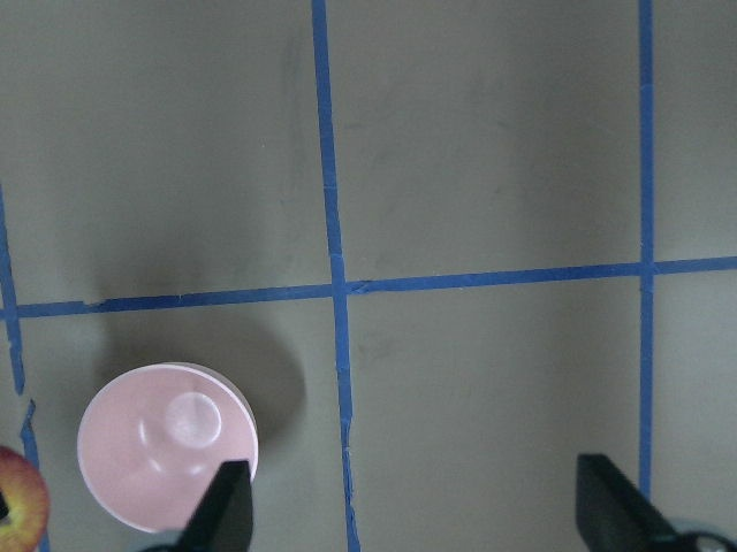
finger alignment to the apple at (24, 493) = 0.222 m left, 0.089 m down
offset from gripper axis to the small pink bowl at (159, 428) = 0.177 m left, 0.084 m down
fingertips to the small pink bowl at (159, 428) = 0.310 m
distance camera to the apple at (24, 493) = 0.320 m
